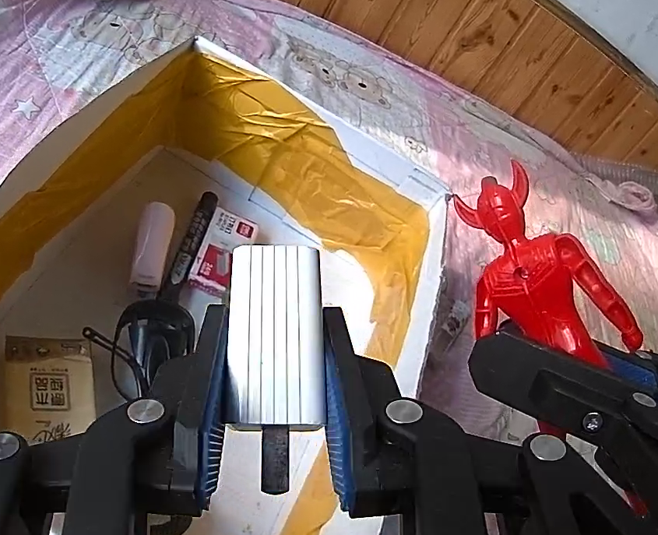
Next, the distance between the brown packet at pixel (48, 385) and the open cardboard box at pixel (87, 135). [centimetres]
Looks like 15.0 cm.
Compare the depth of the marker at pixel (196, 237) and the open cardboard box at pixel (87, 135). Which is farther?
I'd go with the marker.
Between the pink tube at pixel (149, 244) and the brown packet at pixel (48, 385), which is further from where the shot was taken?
The pink tube is the more distant one.
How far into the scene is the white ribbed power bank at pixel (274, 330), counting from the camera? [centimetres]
Somewhere near 10.4 cm.
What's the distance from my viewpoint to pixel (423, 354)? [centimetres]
Around 24.1 cm.
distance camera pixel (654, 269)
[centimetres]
That's 77.2 cm.
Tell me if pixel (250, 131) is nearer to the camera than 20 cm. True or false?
false
